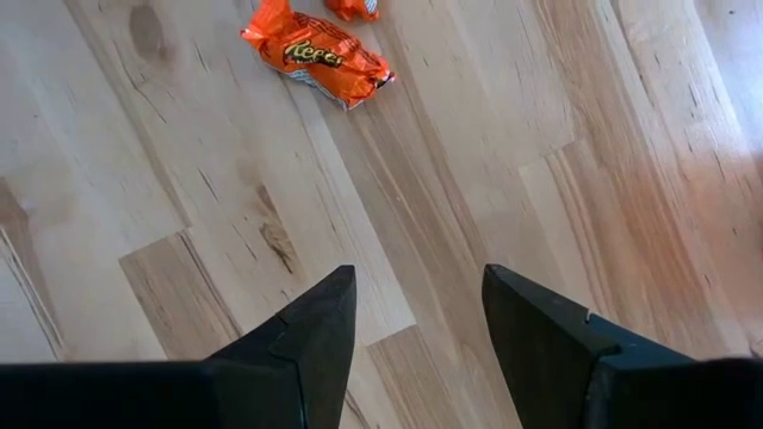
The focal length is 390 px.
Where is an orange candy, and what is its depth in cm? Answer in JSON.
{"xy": [303, 45], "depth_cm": 18.9}
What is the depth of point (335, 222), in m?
0.21
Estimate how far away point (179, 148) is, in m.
0.20
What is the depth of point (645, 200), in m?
0.23
